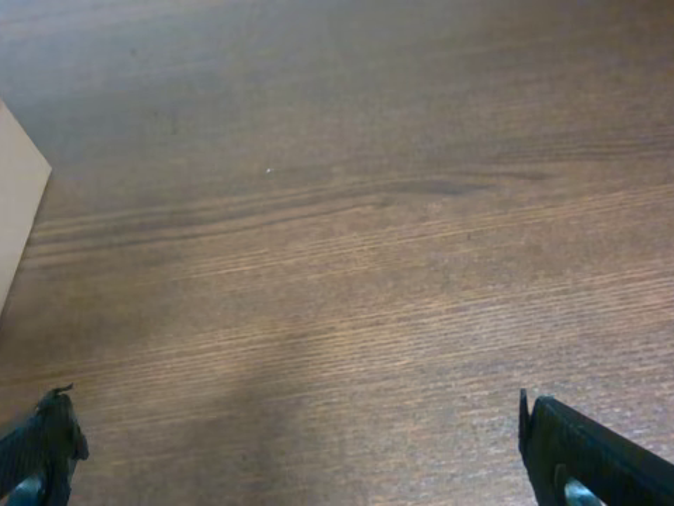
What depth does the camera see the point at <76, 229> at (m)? 0.265 metres.
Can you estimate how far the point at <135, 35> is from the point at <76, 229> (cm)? 22.0 centimetres.
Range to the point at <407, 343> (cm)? 22.0 centimetres.
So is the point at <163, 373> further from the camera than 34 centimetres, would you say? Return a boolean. False
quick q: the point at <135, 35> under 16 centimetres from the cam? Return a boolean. False
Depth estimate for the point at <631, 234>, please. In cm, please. 25.4 centimetres.
